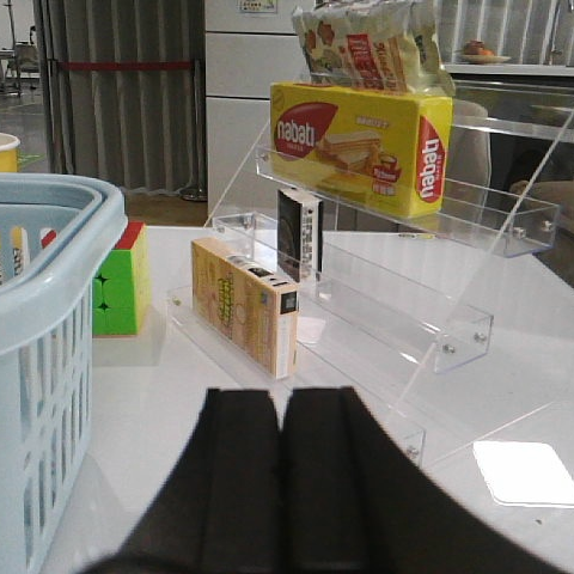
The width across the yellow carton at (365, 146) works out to 9.3 cm.
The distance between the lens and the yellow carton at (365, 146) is 48.6 cm.
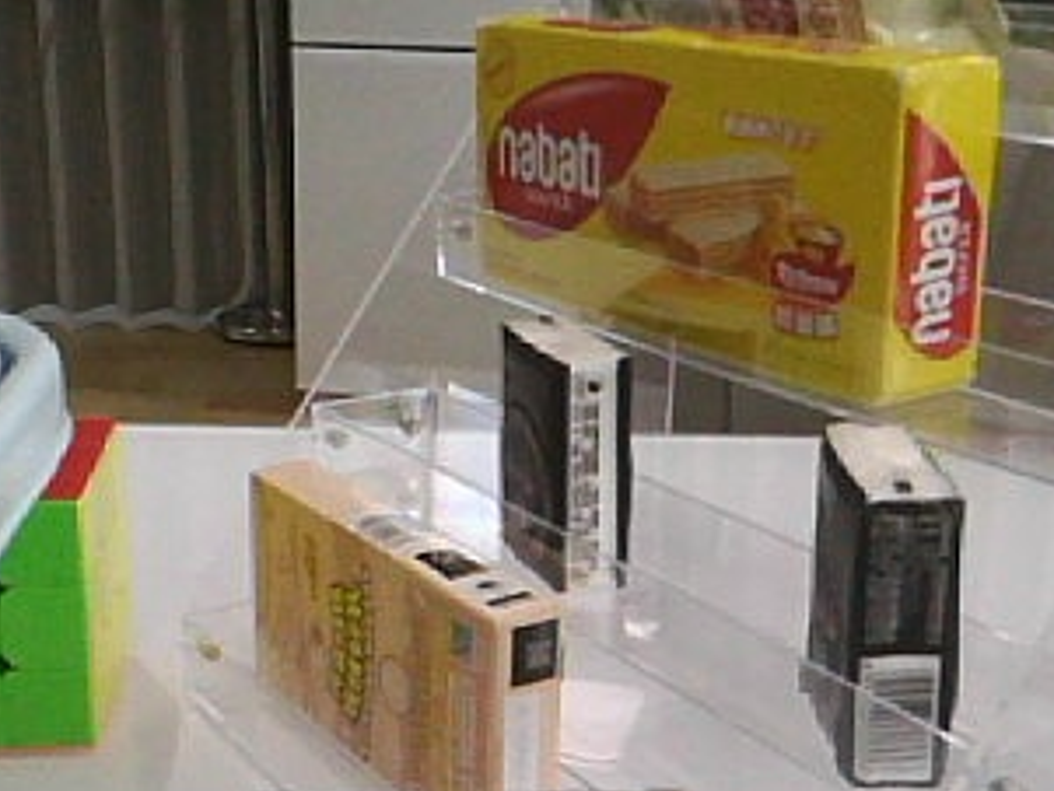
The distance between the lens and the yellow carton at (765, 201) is 49.0 cm.
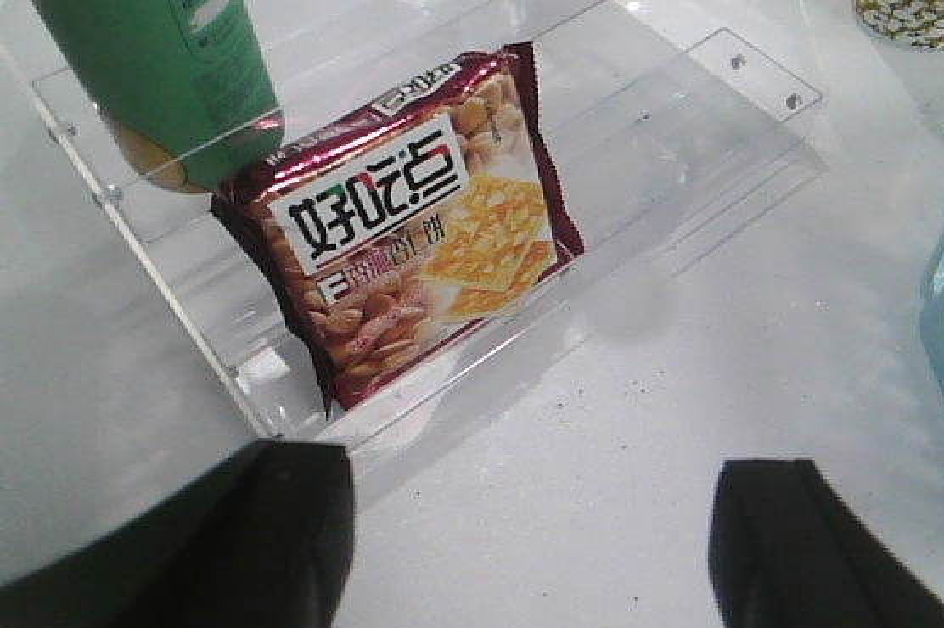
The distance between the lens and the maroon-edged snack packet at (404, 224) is 34.3 cm.
